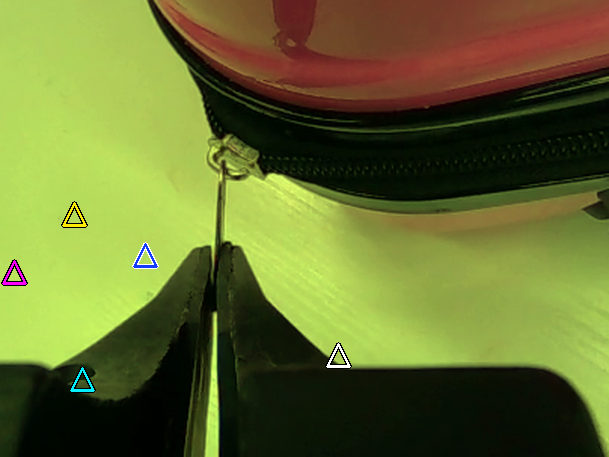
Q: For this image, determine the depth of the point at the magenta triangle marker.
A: 27.7 centimeters
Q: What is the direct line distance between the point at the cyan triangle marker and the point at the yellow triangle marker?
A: 22.5 centimeters
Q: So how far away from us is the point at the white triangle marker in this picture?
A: 23.5 centimeters
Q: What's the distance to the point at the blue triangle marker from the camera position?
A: 26.3 centimeters
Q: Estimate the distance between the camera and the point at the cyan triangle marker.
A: 6.9 centimeters
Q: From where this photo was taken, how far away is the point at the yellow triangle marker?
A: 27.6 centimeters
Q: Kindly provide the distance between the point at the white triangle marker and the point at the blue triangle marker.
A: 9.6 centimeters
